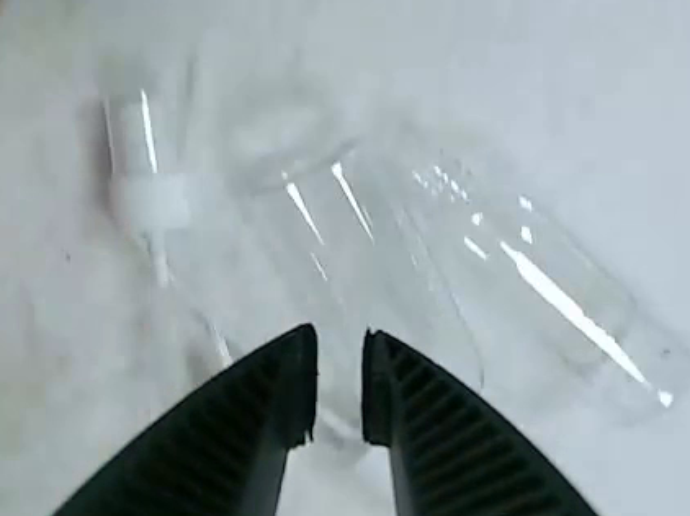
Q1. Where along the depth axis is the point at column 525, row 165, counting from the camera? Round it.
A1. 10 in or so.

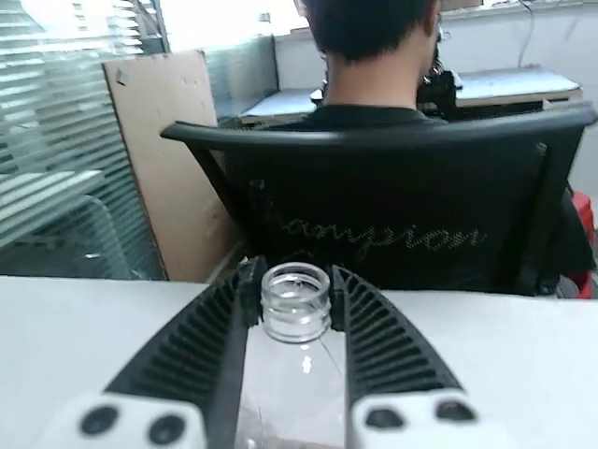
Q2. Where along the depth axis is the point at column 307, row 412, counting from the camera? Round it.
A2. 13 in or so.

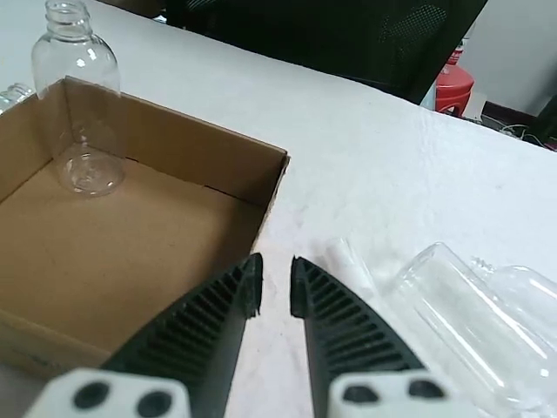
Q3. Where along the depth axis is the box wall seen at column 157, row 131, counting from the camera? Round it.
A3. 10 in or so.

